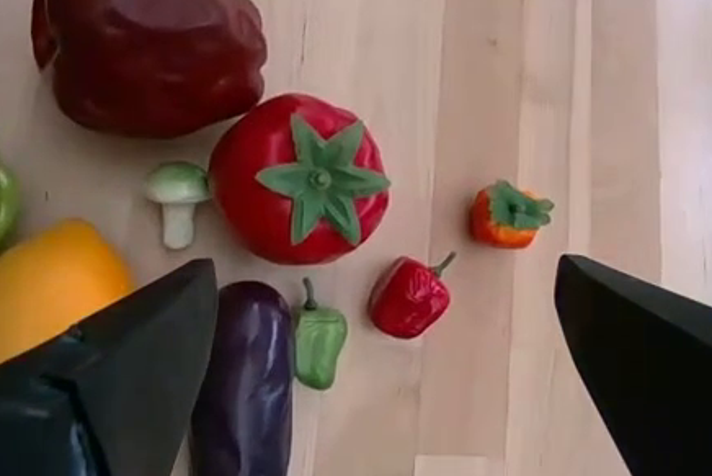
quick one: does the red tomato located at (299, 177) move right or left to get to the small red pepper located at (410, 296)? right
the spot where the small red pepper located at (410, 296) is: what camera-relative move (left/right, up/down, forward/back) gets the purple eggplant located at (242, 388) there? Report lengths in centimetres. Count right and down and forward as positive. (+6.7, -2.5, +4.2)
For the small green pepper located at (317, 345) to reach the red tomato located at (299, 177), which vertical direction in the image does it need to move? up
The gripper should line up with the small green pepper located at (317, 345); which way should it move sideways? left
